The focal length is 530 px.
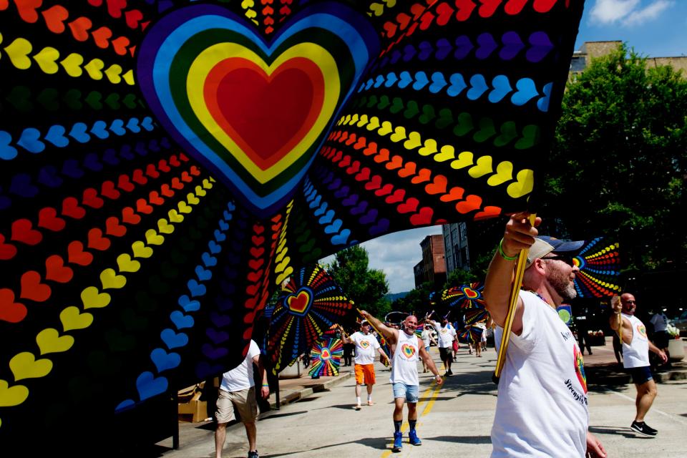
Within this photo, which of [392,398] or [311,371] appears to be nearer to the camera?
[392,398]

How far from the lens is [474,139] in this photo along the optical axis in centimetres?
196

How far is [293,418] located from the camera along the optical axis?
12.5 meters

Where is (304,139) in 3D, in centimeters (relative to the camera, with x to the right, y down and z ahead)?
(-16, -36, 213)

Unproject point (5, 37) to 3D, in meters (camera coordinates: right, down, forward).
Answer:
(-1.00, -0.57, 1.56)

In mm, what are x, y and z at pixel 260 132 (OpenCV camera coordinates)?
(-328, -381, 2070)

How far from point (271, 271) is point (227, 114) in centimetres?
66

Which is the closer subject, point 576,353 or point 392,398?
point 576,353

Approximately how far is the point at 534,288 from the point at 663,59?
5902 centimetres

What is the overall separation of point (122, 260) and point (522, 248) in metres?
1.57

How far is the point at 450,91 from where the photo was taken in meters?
2.01

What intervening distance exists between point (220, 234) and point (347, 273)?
67.2 m

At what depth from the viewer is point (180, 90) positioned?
1934 mm

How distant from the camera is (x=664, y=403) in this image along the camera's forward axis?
10773 millimetres

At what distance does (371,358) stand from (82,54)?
42.8 ft

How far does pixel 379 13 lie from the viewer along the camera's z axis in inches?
81.4

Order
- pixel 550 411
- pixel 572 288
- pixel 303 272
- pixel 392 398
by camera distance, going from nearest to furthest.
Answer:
pixel 550 411, pixel 572 288, pixel 303 272, pixel 392 398

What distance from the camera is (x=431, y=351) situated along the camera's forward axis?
38000 millimetres

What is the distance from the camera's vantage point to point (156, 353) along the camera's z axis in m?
1.89

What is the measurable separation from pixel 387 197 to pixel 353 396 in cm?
1508

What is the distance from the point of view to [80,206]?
68.7 inches

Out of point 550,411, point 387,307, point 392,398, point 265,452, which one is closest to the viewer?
point 550,411

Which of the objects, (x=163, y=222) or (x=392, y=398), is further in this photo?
(x=392, y=398)
